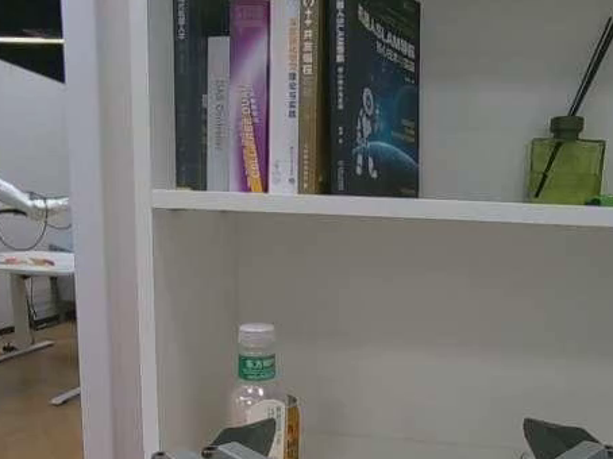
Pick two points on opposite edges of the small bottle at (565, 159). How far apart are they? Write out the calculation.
Physical size ≈ 8.9 cm
Edge pixels: (529, 157), (602, 163)
Apparent size = √((602 - 529)² + (163 - 157)²) = 73 px
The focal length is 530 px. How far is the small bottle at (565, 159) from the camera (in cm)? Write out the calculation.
Distance from the camera = focal length · physical size / apparent size = 530 · 8.9 / 73 = 64.6 cm
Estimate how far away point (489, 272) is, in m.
0.739
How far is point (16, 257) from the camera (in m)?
3.411
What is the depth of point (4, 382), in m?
3.221
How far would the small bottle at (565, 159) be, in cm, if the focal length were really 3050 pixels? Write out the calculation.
Distance from the camera = focal length · physical size / apparent size = 3050 · 8.9 / 73 = 371.8 cm
